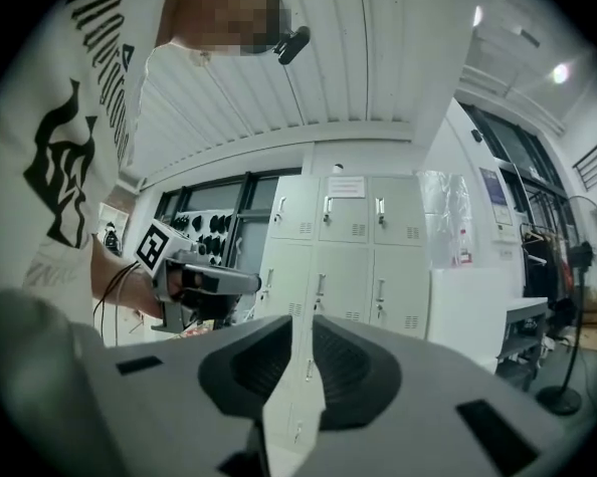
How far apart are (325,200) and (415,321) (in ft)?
2.634

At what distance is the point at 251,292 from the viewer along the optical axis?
204 millimetres

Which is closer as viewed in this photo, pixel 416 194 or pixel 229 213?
pixel 416 194

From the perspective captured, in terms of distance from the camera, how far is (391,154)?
130.2cm

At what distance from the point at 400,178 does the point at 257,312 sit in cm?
114.6

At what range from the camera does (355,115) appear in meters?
1.347

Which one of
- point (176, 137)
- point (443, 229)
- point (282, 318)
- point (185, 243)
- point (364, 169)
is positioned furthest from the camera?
point (176, 137)

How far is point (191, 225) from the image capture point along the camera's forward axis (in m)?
2.324

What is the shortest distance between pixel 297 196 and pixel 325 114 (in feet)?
4.089

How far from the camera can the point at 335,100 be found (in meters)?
1.225

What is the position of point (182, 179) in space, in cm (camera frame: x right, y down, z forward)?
(-224.2, -115.1, 244.2)

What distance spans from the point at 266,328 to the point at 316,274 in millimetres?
700

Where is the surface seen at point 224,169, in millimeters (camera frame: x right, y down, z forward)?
(-1144, -1075, 2120)

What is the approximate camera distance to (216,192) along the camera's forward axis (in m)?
2.419

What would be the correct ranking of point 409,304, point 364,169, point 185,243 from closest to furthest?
point 185,243, point 409,304, point 364,169

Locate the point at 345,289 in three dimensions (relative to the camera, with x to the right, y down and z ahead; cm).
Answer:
(22.7, 25.0, 70.0)

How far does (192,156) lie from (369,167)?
2.811 metres

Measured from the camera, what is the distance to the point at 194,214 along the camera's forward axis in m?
2.377

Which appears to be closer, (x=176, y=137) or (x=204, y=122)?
(x=204, y=122)

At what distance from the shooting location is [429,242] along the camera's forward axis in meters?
0.671

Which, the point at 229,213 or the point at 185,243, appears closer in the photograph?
the point at 185,243

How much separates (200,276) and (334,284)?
2.125ft

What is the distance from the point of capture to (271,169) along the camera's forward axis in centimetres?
204.4
